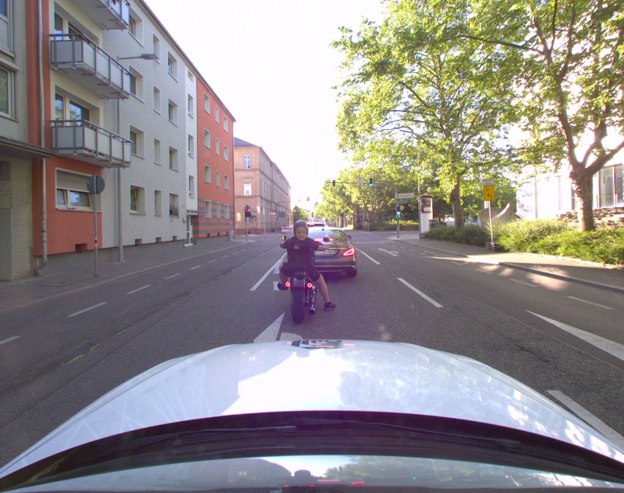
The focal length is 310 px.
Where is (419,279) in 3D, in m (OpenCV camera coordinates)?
(2.91, 0.85, 8.54)

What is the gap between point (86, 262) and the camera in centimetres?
1176

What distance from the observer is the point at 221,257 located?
50.3 feet

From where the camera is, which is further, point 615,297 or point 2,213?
point 2,213

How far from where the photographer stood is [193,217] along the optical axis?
22.3 m

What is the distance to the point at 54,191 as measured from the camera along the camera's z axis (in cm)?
1004

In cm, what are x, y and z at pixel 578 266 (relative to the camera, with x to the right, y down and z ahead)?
(829, 59, 971)

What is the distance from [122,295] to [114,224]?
282 inches

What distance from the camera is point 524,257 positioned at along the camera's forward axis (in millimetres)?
12143

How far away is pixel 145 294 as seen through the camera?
290 inches

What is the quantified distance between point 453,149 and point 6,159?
62.2ft

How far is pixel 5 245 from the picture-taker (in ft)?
29.3

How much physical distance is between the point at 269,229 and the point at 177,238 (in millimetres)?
38225

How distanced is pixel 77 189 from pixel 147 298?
7225 millimetres

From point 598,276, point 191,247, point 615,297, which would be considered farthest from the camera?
point 191,247

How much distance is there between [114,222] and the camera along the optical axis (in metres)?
13.0

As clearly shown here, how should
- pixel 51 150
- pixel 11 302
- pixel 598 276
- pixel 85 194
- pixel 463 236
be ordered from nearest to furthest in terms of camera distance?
pixel 11 302, pixel 598 276, pixel 51 150, pixel 85 194, pixel 463 236

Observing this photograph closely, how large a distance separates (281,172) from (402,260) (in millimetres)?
61168

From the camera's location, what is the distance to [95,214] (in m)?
11.9

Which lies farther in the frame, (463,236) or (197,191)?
(197,191)

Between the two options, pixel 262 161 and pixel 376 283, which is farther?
pixel 262 161

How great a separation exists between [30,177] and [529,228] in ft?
60.4

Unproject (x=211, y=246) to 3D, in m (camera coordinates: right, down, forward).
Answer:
(-7.24, -0.06, 22.40)
